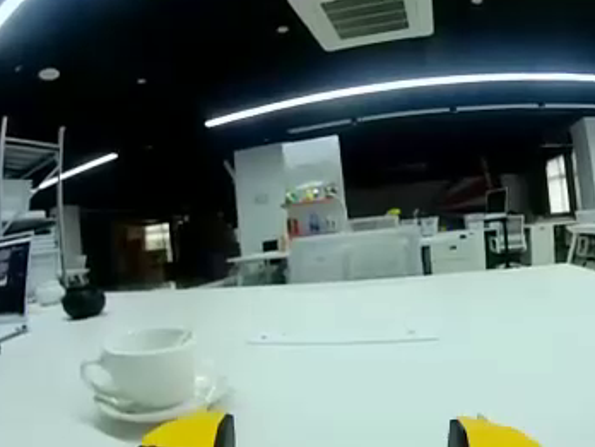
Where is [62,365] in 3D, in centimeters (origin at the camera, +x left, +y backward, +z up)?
(38.3, -45.4, -21.3)

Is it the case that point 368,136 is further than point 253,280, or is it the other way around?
point 368,136

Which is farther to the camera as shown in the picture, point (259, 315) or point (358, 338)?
point (259, 315)

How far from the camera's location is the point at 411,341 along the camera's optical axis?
448 millimetres

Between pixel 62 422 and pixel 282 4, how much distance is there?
9.086 ft

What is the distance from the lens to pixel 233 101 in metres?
4.04

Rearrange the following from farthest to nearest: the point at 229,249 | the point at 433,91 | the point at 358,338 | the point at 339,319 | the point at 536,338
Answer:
the point at 229,249
the point at 433,91
the point at 339,319
the point at 358,338
the point at 536,338

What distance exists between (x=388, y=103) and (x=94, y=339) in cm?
458.3

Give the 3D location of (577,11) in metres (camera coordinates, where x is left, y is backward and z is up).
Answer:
(-2.218, -1.927, 1.857)

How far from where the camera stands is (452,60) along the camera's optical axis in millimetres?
3166

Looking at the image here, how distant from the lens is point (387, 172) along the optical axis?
16.792ft

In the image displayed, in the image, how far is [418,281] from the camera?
91.5 cm

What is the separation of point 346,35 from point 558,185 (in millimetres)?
4200

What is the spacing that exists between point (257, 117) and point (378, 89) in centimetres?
171.4

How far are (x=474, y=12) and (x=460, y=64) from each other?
0.95 meters

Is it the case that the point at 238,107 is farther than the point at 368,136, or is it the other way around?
the point at 368,136

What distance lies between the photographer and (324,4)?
7.117ft

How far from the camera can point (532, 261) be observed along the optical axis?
4.47m

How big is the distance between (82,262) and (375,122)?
5037 mm

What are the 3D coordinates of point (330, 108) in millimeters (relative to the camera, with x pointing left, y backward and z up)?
(-419, -4656, 1538)

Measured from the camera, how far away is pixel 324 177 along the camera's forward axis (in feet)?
14.20

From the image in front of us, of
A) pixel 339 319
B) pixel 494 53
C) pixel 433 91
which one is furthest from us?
pixel 433 91

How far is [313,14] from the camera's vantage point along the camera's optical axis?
2.30 meters
